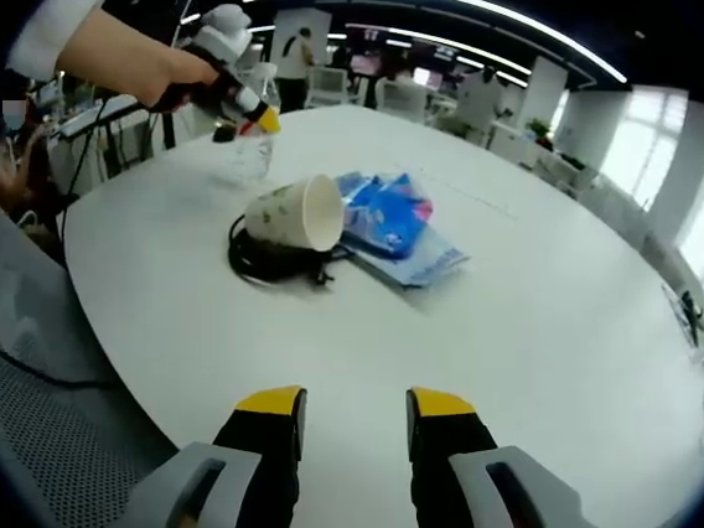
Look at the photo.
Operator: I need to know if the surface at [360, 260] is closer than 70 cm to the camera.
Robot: Yes
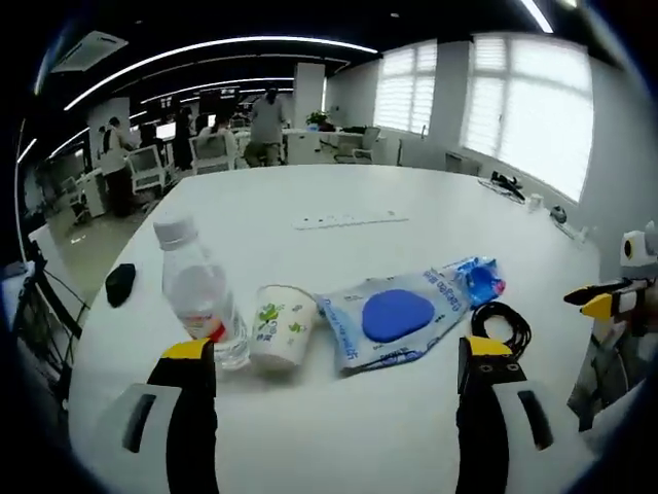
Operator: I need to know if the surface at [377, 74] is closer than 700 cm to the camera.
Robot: Yes
